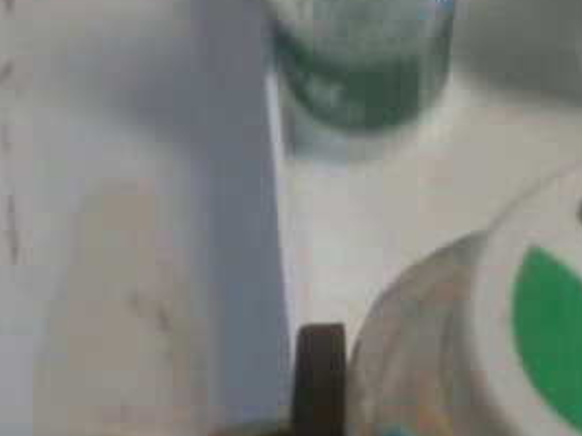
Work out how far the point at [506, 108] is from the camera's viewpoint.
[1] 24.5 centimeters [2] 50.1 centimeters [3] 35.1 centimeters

2

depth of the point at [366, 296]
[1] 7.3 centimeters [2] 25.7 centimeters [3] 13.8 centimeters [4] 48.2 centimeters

4

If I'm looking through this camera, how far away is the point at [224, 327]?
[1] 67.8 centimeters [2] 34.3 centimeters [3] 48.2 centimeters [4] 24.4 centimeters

3

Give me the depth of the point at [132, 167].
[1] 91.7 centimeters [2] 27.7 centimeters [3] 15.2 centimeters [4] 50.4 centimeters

4

